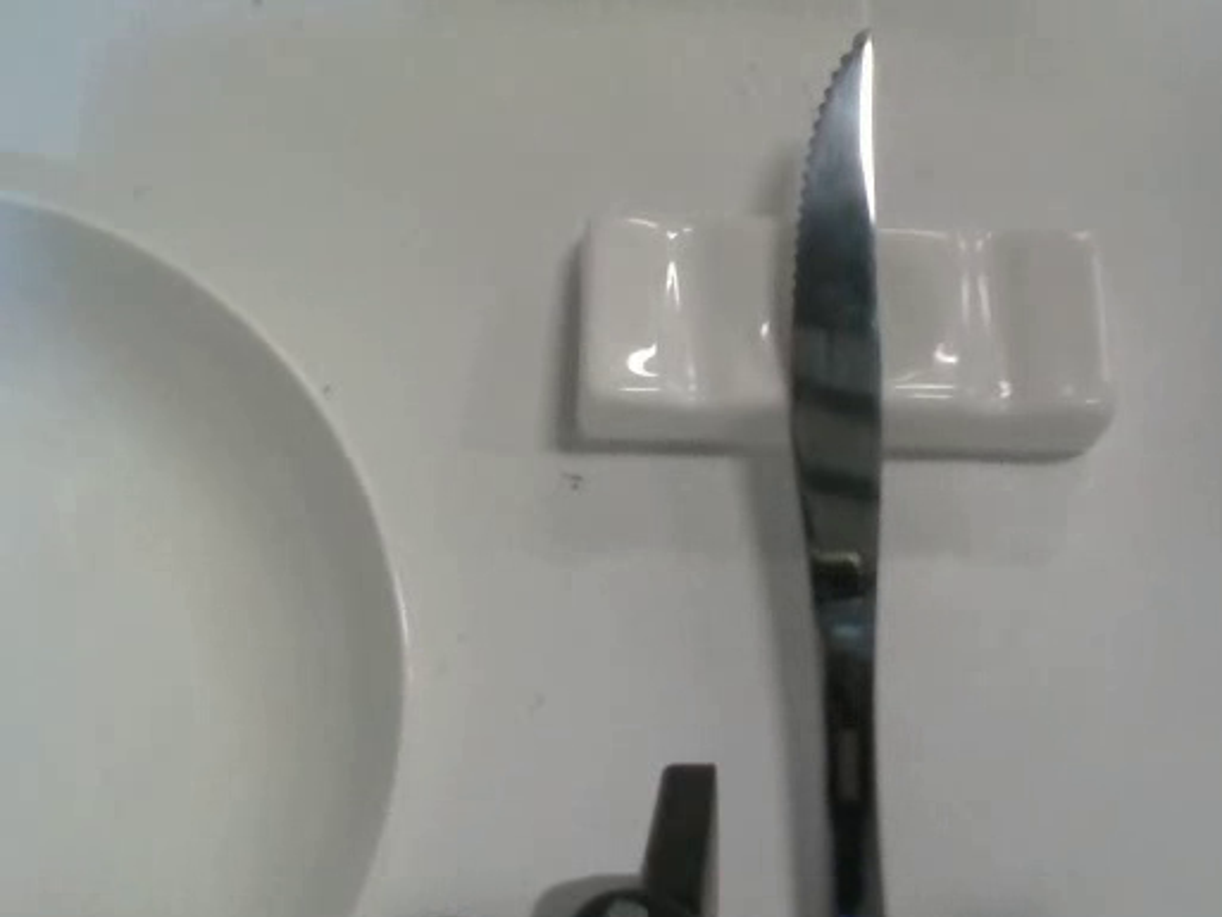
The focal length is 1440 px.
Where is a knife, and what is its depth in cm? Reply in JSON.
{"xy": [834, 339], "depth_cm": 26.2}
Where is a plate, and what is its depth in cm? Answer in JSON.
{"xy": [203, 620], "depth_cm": 25.5}
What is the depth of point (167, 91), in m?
0.275
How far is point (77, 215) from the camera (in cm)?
24.3
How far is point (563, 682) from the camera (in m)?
0.264
